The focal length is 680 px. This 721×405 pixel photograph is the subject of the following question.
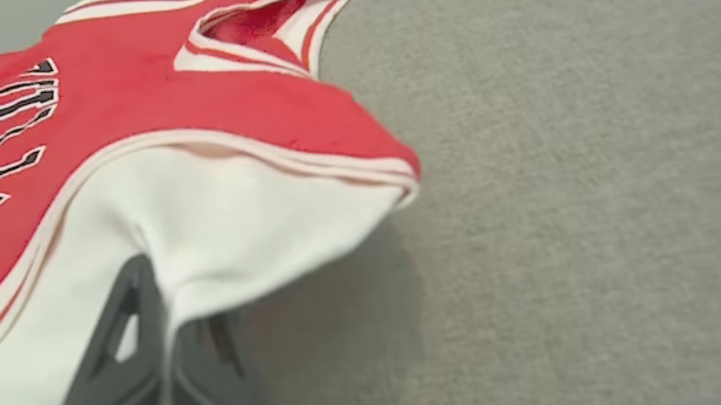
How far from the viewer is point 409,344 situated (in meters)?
0.170

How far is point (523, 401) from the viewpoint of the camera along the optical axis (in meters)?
0.156

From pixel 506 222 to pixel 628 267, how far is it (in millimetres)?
30

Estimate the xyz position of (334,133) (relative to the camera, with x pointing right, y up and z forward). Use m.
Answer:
(-0.006, 0.015, 0.154)

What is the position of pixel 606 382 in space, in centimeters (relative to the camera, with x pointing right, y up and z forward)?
(5.0, -3.8, 15.7)

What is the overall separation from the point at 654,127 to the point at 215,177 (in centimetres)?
13.8

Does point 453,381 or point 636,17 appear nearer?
point 453,381

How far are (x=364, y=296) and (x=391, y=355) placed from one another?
0.019 metres

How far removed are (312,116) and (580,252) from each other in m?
0.076

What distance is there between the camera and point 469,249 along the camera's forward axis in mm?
189

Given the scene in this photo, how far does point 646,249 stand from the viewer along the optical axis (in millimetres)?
182

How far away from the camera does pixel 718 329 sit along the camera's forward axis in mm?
164

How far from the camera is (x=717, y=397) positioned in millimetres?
153

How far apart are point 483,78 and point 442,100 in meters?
0.017

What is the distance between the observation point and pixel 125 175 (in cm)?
12.5

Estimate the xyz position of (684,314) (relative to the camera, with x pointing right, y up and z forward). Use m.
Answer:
(0.069, -0.025, 0.168)

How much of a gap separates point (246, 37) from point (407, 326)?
5.93 inches

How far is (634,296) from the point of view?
0.173 m

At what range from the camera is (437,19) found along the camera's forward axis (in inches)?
11.24
